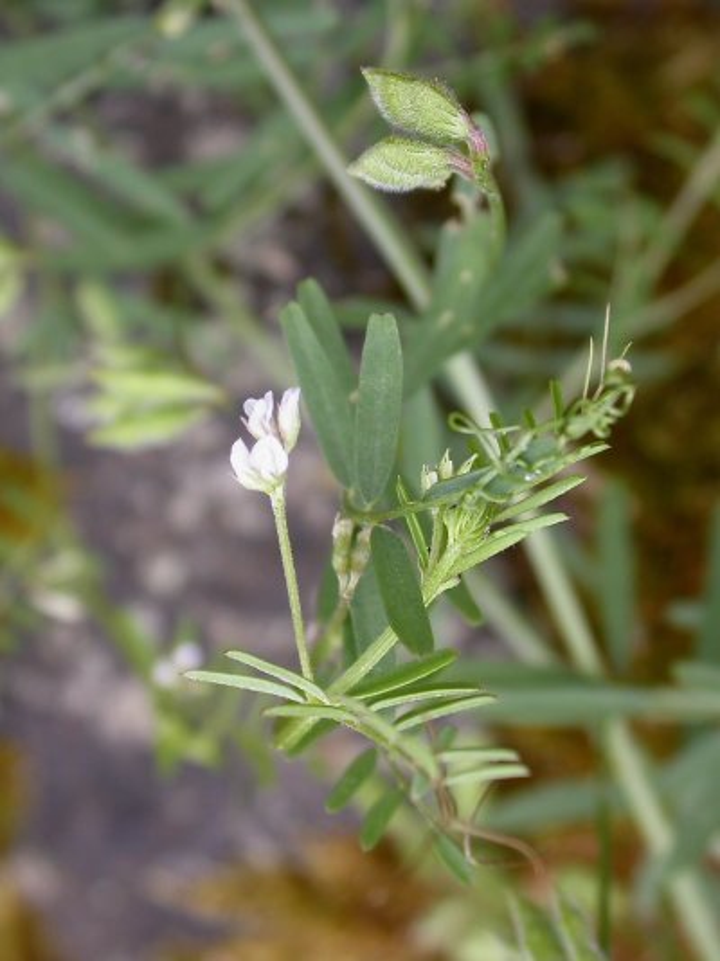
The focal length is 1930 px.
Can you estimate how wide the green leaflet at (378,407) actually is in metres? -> around 0.003 m
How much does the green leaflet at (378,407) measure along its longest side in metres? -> around 0.013 m
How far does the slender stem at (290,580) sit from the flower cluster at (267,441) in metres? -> around 0.010 m
